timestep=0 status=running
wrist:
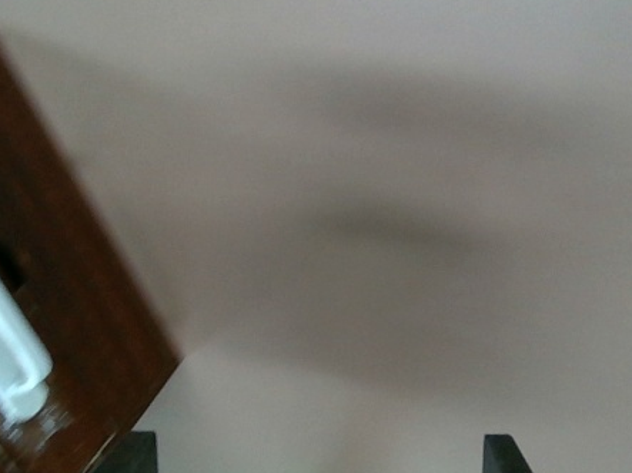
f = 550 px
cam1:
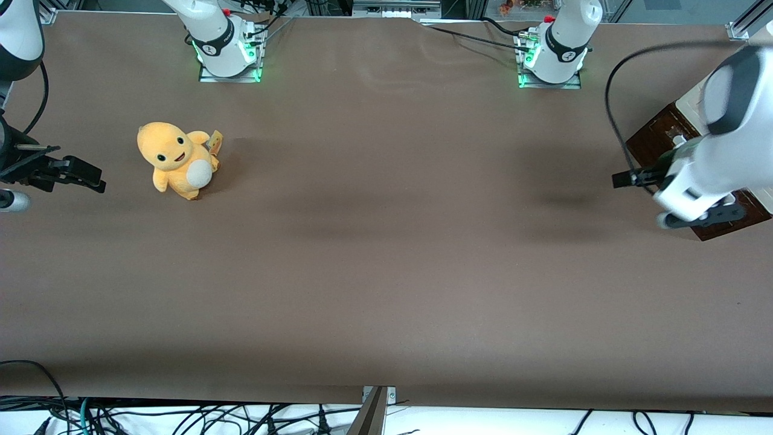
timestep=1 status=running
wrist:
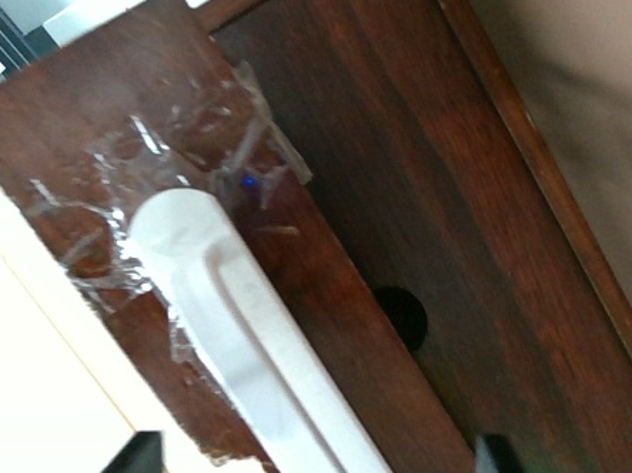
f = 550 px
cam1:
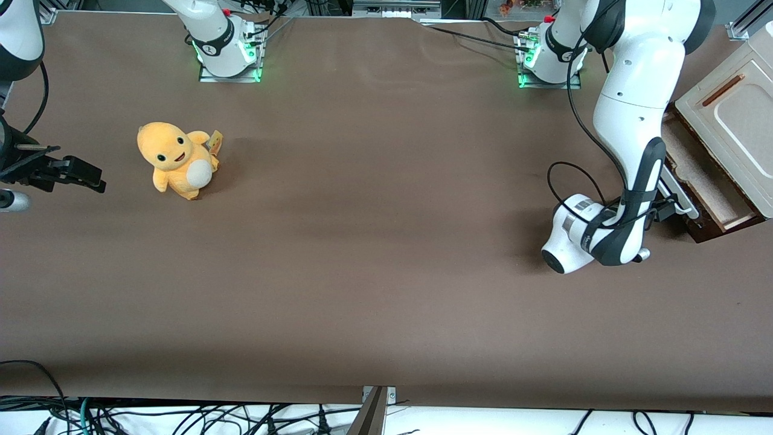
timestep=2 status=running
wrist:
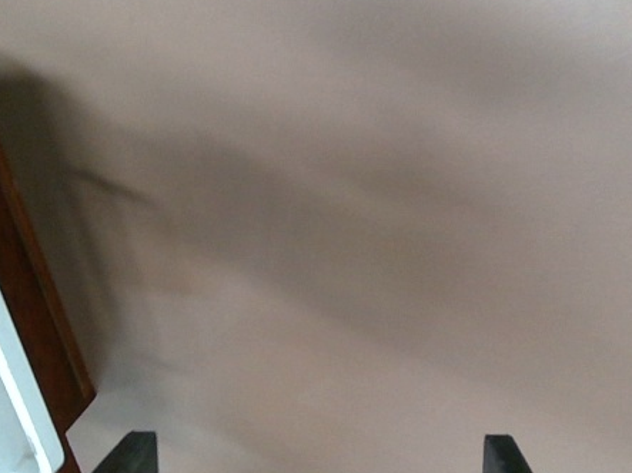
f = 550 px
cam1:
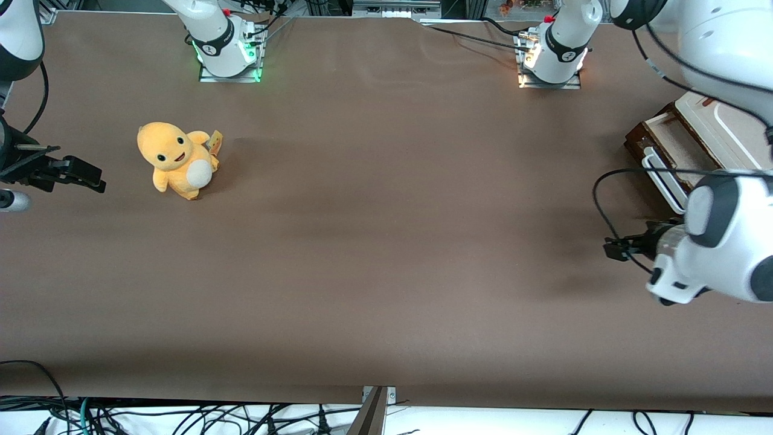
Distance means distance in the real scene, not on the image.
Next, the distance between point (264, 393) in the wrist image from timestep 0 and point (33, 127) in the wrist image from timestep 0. Estimated: 13.0 inches.
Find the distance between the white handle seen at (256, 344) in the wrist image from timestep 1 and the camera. Approximately 7.7 inches.
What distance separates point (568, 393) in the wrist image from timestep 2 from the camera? Approximately 16.3 inches.
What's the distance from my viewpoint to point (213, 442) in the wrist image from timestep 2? It's roughly 22.1 inches from the lens.
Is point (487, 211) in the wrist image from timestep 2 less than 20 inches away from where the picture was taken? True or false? True.
